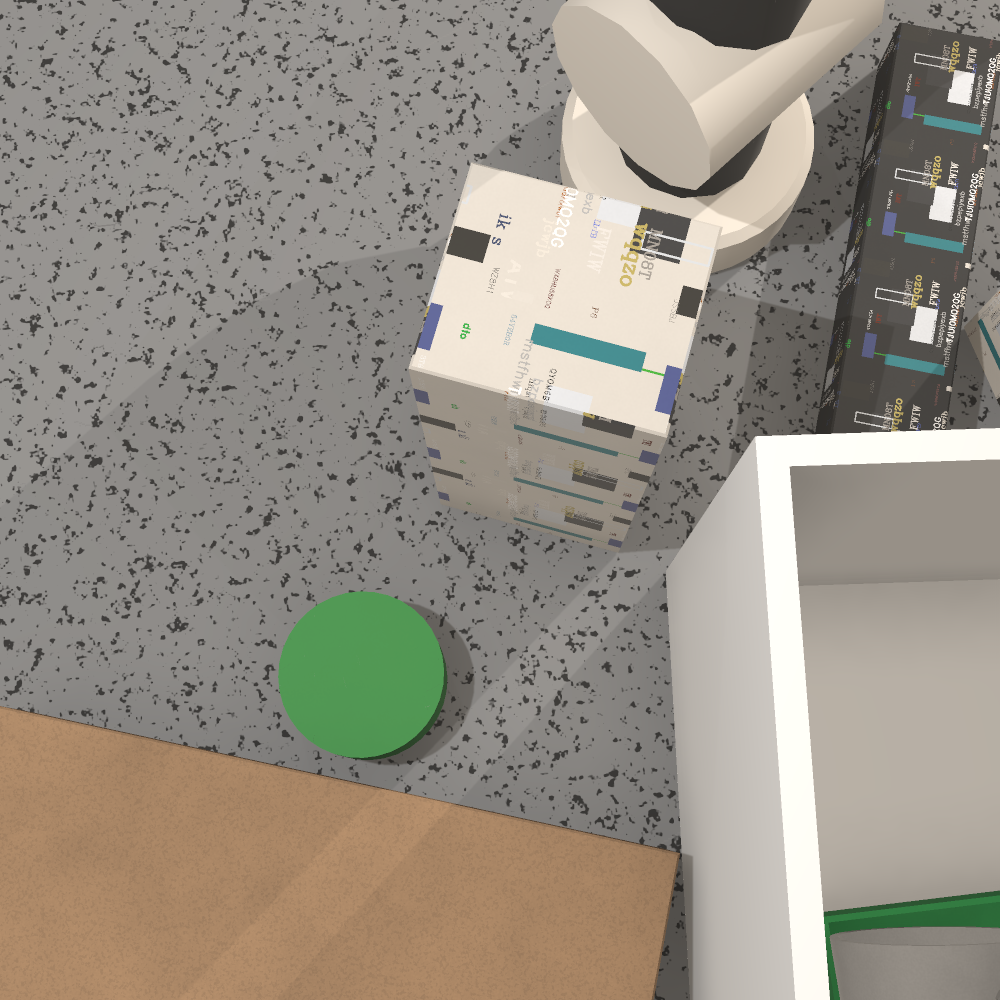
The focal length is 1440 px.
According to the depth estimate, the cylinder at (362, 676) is 0.549m from the camera.
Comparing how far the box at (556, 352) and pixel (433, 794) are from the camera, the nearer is the box at (556, 352).
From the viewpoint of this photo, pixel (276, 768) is 0.523m away.
